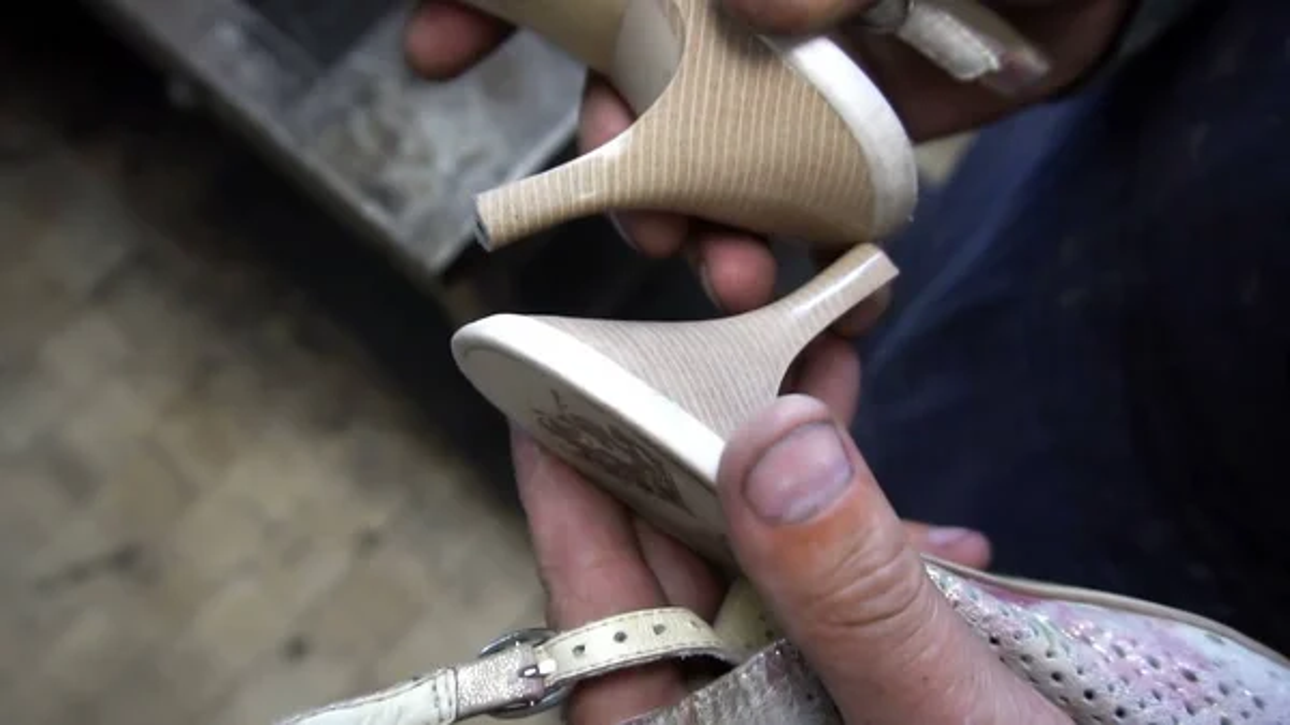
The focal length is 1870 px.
<question>Report the depth difference of pixel (729, 61) with respect to pixel (882, 569).</question>
<answer>approximately 76 mm</answer>
<question>what is distance of the metal buckle near (527, 672) to the camera</question>
<answer>approximately 346 mm</answer>
<question>How far is it from pixel (882, 569) over to the metal buckle near (527, 672)?</question>
<answer>approximately 81 mm</answer>
<question>What's the z-distance of pixel (1097, 179) from the camera?</question>
<answer>approximately 436 mm</answer>
